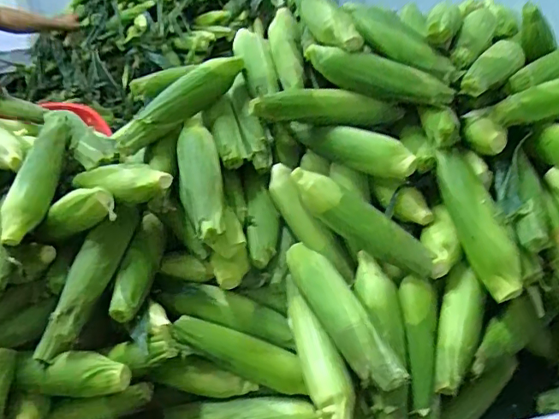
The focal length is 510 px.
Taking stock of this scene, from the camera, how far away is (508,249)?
64.2cm

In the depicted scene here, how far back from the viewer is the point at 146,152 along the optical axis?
2.557 feet

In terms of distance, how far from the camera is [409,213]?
0.725m

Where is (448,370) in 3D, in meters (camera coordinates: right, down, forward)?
(0.204, 0.195, 0.617)

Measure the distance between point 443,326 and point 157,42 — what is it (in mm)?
2044

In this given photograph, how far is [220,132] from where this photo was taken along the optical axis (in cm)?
81.7

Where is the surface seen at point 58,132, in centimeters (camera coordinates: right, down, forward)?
(-35.9, -12.5, 82.8)

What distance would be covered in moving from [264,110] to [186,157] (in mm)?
141

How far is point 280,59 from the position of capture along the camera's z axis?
81.3 centimetres

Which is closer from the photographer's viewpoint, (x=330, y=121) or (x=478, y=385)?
(x=478, y=385)

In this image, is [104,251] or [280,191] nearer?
[104,251]

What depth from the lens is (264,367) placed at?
26.48 inches

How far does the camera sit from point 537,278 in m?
0.648

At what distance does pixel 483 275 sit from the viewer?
657mm

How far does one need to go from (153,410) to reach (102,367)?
0.388 ft

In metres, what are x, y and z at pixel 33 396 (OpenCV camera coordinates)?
(-0.338, 0.257, 0.699)

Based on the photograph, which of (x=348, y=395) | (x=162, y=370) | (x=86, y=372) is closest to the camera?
(x=348, y=395)

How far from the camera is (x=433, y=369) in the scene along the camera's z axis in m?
0.632

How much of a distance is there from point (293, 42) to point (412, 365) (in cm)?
52.9

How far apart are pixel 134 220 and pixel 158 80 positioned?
30.0 centimetres

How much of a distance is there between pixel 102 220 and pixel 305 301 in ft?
0.990

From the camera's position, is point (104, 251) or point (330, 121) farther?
point (330, 121)

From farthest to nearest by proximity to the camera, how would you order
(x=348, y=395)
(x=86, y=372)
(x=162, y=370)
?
(x=162, y=370), (x=86, y=372), (x=348, y=395)
